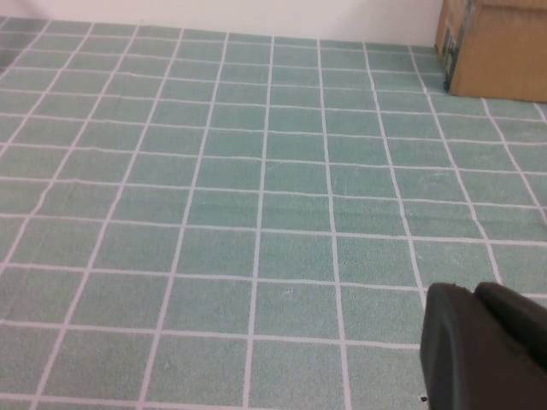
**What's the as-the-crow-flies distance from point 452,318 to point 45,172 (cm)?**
36.3 cm

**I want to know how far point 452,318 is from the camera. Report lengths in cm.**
9.3 cm

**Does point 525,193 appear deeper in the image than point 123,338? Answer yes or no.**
yes

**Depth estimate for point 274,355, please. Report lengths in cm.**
27.6 cm

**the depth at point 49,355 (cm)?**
27.3 cm

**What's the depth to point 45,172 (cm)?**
39.2 cm

